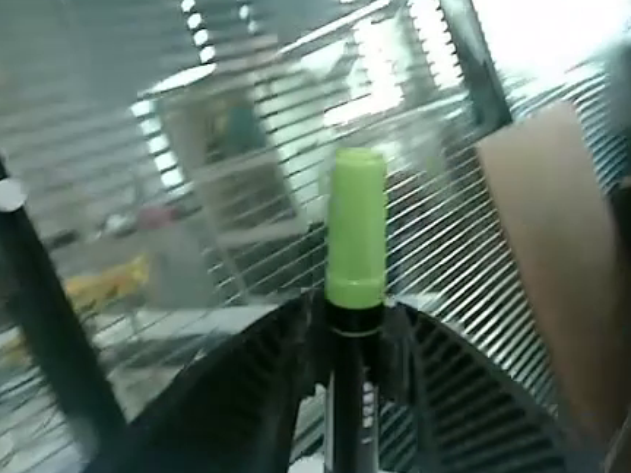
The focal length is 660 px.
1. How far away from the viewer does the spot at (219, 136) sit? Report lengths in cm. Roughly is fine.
Estimated at 86 cm.
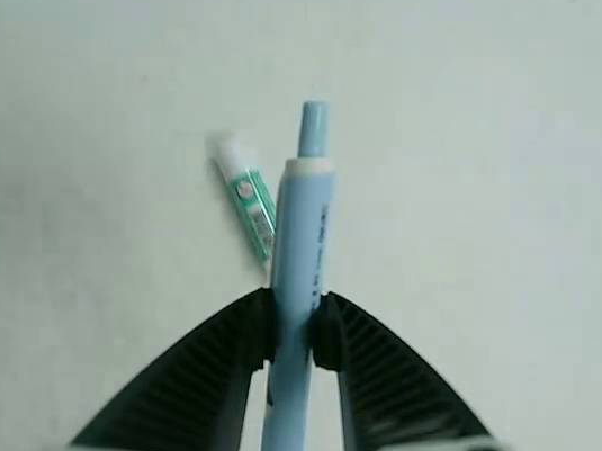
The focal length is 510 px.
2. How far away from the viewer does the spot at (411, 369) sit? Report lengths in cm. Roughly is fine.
Estimated at 10 cm.
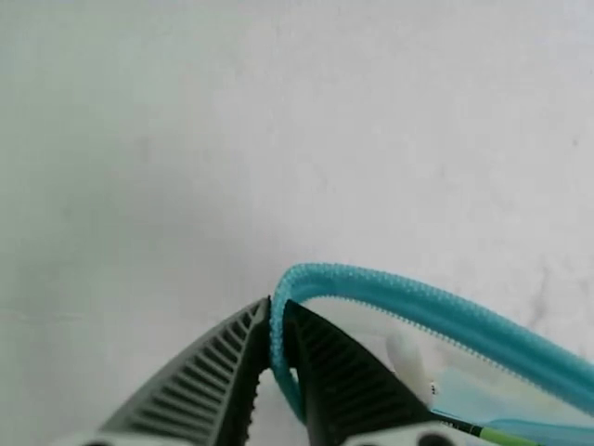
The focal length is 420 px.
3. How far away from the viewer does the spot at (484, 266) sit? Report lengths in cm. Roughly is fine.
Estimated at 28 cm.
